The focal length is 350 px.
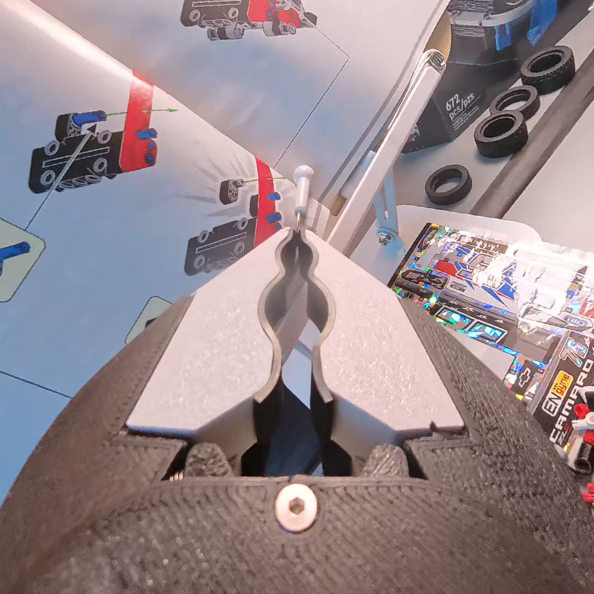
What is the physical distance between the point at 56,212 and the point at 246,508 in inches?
4.75

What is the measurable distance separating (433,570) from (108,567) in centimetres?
4.1

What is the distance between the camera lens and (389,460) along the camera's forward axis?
0.203 ft

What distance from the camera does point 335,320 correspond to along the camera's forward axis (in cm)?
9.0

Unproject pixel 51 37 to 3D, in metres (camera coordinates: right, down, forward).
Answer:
(-0.086, -0.092, 0.116)

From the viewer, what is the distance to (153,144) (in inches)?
5.16

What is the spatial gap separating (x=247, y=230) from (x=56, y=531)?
0.368 ft

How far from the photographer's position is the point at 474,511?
0.053 meters

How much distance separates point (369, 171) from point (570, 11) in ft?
1.240

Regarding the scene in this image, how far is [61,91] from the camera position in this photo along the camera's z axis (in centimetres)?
11.8

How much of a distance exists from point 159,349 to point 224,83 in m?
0.129

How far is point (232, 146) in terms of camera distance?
14.7 centimetres

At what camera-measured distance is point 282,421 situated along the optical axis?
0.344 m

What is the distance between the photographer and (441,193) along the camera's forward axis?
338mm

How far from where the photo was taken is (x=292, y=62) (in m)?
0.159

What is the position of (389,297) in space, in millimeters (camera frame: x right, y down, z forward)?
(26, -1, 97)

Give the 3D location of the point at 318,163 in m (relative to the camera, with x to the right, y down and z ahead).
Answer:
(0.011, -0.067, 0.167)
